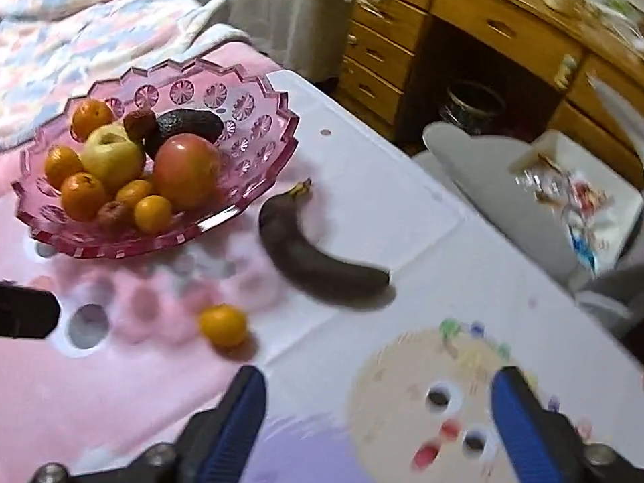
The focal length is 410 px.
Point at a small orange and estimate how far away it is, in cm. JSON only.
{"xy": [223, 327], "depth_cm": 27.4}
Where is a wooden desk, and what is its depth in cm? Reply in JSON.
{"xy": [485, 23], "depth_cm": 98.1}
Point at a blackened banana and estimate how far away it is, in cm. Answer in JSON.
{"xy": [318, 255], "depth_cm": 32.6}
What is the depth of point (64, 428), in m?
0.22
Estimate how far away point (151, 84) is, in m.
0.38
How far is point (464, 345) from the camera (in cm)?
33.5
